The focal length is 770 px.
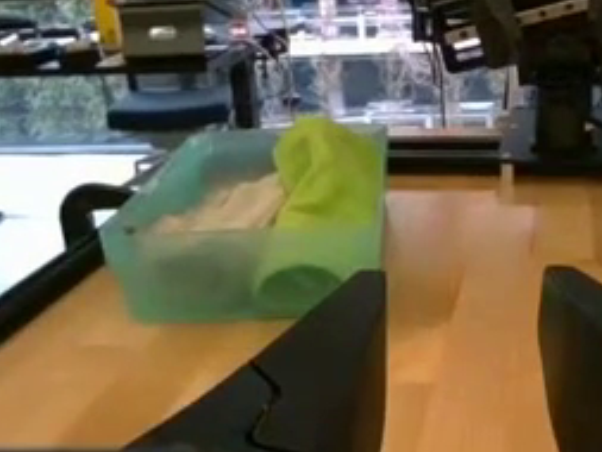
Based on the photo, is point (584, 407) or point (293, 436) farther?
point (584, 407)

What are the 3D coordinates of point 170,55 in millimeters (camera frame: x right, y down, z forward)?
(-369, -490, 2241)

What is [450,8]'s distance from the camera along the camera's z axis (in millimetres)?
605

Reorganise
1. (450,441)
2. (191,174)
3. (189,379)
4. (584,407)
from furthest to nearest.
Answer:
(191,174) > (189,379) > (450,441) > (584,407)

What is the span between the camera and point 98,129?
3896 mm

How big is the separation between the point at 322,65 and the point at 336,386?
3.10 m

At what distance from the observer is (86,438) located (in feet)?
1.44

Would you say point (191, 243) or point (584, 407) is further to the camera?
point (191, 243)

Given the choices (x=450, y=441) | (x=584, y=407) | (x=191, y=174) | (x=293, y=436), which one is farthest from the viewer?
(x=191, y=174)

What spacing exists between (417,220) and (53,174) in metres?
3.54

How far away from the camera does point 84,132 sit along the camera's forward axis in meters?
3.93

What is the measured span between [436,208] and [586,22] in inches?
8.49

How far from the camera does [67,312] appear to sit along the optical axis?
0.58m

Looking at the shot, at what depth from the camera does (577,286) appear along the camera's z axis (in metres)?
0.09

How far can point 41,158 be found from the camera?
405.3 cm

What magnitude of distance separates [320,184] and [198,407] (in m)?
0.53

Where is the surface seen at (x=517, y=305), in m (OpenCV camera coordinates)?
(0.148, 0.054, 0.517)

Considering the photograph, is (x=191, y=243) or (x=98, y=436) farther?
(x=191, y=243)

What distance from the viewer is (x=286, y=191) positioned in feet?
2.05

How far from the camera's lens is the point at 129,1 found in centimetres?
219.4

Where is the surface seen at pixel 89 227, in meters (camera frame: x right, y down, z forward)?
(-0.196, 0.000, 0.755)

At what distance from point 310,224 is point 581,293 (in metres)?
0.47

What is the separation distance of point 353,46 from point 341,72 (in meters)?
0.12
